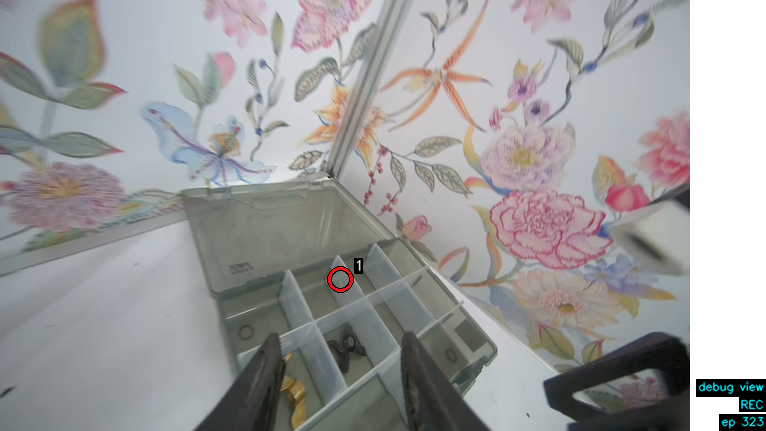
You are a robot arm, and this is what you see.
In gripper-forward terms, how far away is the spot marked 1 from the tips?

18.1 cm

